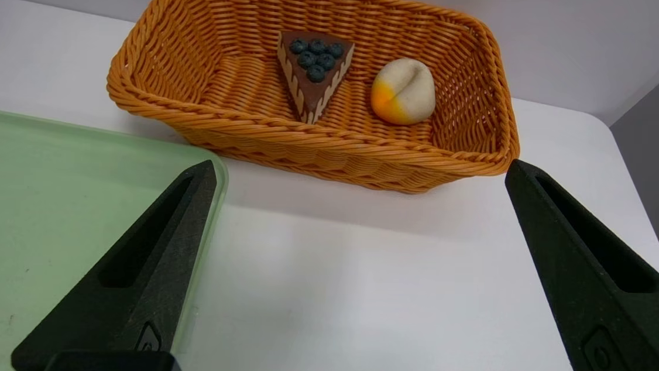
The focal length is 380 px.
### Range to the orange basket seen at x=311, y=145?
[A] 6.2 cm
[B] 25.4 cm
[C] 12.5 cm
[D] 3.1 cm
B

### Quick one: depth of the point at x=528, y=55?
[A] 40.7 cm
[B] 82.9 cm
A

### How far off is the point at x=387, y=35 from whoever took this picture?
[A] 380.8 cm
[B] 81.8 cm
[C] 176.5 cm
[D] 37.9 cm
D

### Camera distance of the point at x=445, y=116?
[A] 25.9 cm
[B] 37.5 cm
B

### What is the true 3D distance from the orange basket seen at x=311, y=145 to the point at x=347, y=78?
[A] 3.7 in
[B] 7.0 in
B

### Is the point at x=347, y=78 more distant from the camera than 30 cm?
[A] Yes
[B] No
A

